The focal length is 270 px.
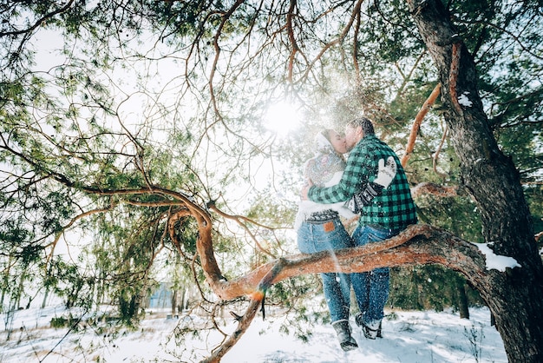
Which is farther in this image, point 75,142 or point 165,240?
point 165,240

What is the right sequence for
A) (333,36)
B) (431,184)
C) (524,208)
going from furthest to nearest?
(333,36) > (431,184) > (524,208)

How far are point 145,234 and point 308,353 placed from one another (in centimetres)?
792

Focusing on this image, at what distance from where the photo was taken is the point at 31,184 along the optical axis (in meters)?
2.30

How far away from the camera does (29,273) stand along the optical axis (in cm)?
247

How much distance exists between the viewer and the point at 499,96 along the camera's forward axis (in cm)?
417

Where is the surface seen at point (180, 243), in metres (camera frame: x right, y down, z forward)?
(-1.36, 0.93, 4.01)

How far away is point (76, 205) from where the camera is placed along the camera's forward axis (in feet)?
8.59

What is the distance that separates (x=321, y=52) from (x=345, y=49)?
75 centimetres

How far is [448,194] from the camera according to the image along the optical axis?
2908mm

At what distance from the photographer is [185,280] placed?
14.9 feet

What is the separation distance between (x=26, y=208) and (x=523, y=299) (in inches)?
149

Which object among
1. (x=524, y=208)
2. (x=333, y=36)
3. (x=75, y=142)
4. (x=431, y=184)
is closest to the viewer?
(x=524, y=208)

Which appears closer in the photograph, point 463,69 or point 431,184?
point 463,69

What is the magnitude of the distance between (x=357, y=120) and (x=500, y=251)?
130 centimetres

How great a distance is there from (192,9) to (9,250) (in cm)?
297

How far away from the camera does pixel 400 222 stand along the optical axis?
6.14 ft

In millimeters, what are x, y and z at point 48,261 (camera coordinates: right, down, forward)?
(-2095, 753, 2508)

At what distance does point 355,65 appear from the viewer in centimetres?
362

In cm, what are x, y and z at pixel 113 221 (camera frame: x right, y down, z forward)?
(-191, 49, 322)

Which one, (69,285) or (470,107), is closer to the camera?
(470,107)

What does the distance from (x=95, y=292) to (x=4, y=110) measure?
6.44 feet

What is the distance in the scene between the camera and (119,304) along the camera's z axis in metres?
3.28
